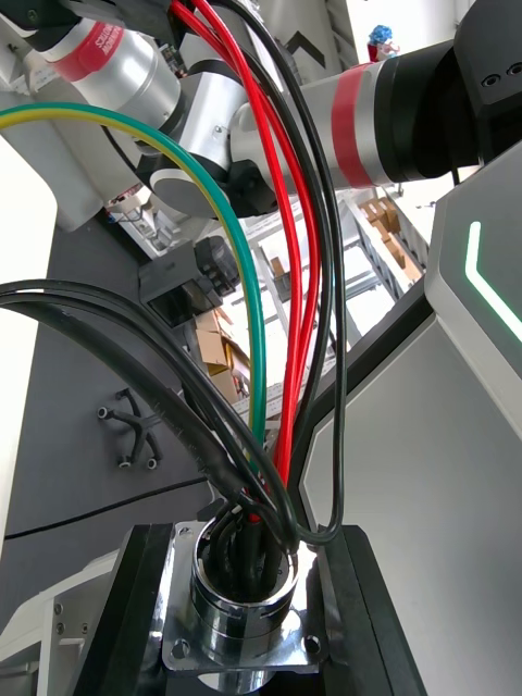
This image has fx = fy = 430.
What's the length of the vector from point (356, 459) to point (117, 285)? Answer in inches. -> 94.0
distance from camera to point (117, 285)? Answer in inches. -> 93.8
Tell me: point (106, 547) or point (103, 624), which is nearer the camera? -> point (103, 624)
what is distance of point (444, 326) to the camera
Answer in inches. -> 6.6
